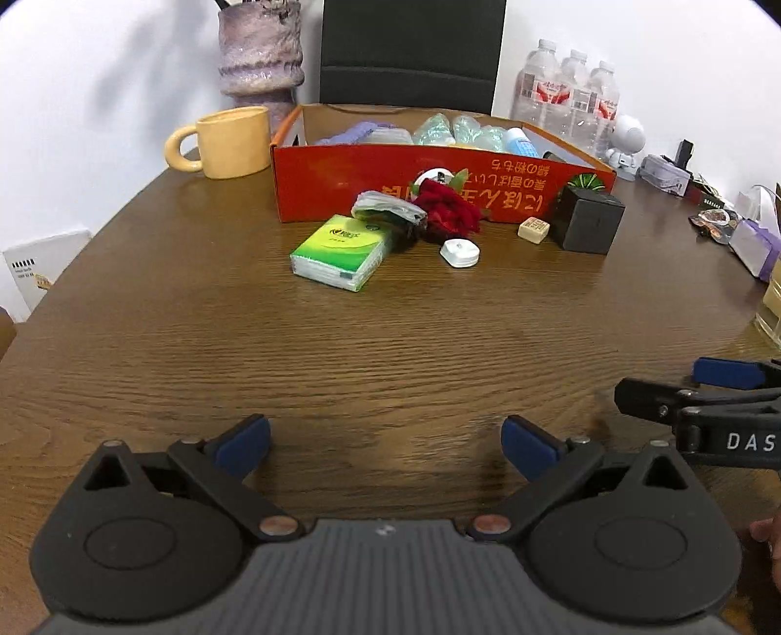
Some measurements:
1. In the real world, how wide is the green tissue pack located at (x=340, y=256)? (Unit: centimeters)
approximately 5.4 cm
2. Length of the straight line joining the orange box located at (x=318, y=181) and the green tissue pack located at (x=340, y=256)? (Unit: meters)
approximately 0.087 m
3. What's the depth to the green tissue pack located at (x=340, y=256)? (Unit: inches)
approximately 9.0 in
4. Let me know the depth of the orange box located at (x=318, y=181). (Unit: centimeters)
approximately 27.2 cm
